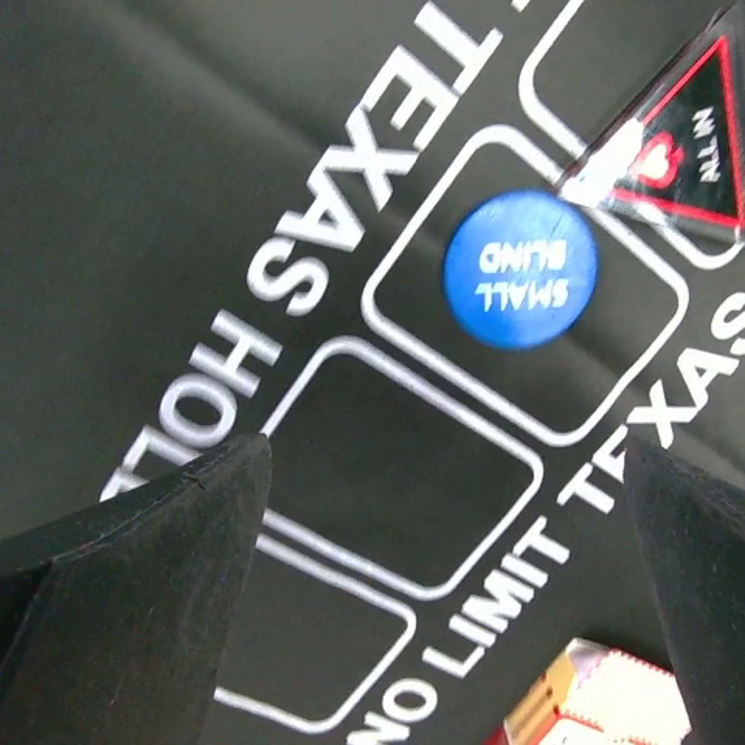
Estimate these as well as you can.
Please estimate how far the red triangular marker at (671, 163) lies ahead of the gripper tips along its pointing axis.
85 millimetres.
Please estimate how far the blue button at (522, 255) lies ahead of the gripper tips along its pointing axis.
68 millimetres.
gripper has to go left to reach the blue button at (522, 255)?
Nope.
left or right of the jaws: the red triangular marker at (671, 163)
Right.
